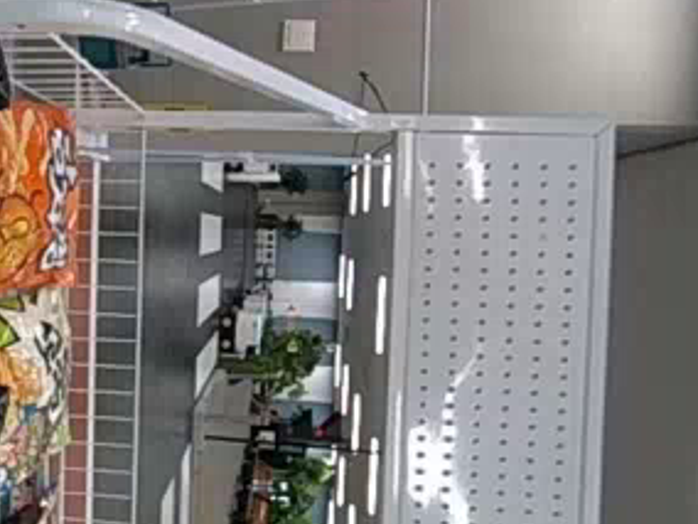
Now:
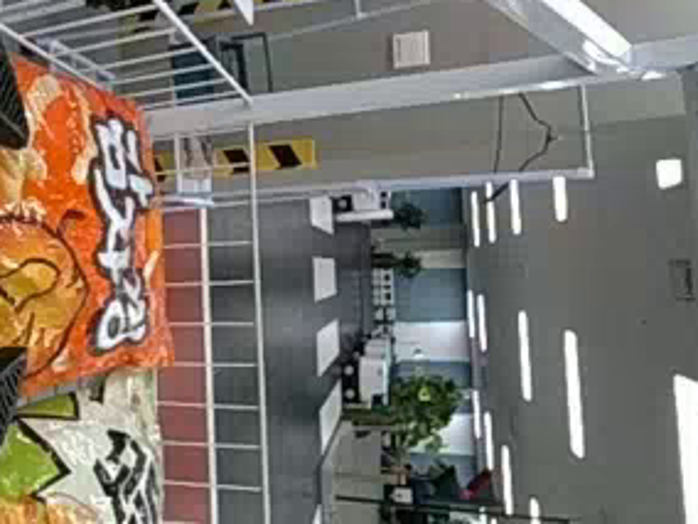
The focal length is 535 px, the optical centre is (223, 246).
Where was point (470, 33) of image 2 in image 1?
[350, 29]
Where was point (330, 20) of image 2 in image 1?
[229, 0]
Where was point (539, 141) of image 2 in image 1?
hidden
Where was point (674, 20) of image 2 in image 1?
[503, 45]
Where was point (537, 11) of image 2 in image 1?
[297, 102]
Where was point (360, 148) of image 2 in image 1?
hidden
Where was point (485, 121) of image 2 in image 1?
hidden
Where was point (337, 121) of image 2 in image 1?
[229, 93]
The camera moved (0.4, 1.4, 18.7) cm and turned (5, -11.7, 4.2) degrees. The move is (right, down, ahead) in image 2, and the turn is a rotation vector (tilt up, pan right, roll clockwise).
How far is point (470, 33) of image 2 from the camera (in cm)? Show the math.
Same point in image 1: (350, 29)
Lens distortion: small
Without the rotation = (350, 29) rotated by (-5, 11.7, -4.2) degrees = (451, 56)
Shift in y = 56 − 33 = 23 px
Pixels from centre = 56 − 246 = -190 px
Depth = (focal length × move down − pixels from centre × move ahead) ÷ shift = (535 × 1.4 − (-190) × 18.7) ÷ 23 = (749 − (-3553)) ÷ 23 = 4302 ÷ 23 = 187.0 cm
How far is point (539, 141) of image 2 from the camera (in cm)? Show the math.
Same point in image 1: hidden, so can't triangulate
Depth by eye ≈ 176.4 cm
